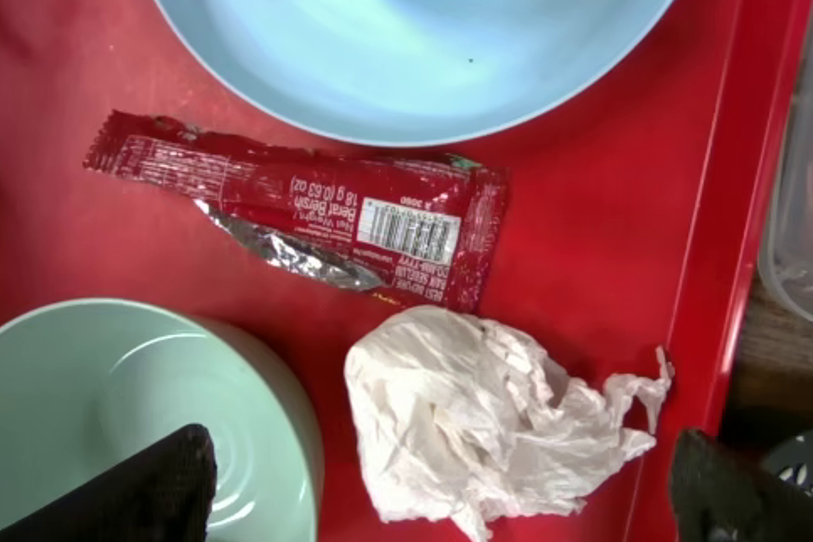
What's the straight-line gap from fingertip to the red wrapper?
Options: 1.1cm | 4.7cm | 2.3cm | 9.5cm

9.5cm

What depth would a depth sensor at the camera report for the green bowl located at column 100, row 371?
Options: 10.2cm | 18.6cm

18.6cm

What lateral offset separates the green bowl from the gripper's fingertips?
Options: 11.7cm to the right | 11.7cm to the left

11.7cm to the left

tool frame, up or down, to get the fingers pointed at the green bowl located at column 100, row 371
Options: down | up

down

